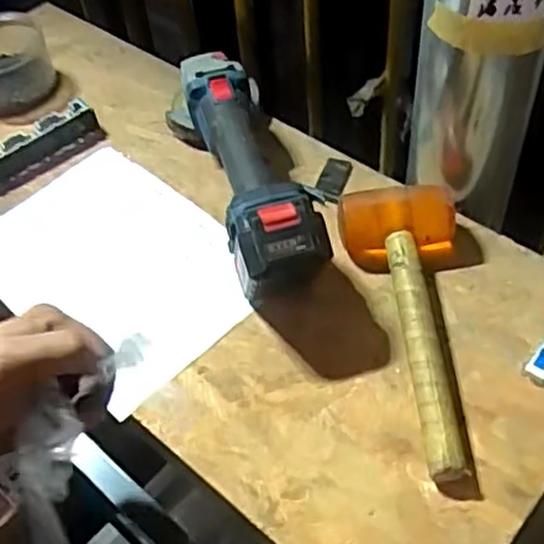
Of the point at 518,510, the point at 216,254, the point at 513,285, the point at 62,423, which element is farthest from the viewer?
the point at 216,254

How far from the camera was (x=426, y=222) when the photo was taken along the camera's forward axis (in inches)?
27.47

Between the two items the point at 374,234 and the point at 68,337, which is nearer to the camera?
the point at 68,337

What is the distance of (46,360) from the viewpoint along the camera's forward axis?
401 millimetres

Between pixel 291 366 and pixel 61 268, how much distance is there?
1.033 ft

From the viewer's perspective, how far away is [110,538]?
1.00 meters

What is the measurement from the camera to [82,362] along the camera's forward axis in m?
0.41

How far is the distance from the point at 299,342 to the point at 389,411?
0.346 ft

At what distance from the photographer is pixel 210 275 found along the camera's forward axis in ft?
2.59

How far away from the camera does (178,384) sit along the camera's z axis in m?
0.65

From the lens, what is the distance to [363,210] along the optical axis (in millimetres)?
707

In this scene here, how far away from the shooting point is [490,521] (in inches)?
21.76

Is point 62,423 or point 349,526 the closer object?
point 62,423

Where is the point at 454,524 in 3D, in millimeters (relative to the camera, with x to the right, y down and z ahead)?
(138, 191, 552)

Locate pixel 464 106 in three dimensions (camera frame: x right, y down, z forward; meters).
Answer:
(0.185, -0.159, 0.692)

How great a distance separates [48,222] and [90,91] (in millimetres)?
238

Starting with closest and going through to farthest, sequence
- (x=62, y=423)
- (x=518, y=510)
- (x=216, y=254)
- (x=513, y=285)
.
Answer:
(x=62, y=423) < (x=518, y=510) < (x=513, y=285) < (x=216, y=254)

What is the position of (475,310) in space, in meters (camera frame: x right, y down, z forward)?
(0.192, 0.036, 0.683)

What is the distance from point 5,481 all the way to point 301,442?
27.60 inches

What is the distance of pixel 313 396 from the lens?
631mm

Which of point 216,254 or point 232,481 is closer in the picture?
point 232,481

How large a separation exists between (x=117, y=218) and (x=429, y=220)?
34.5cm

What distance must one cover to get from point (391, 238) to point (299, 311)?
111 millimetres
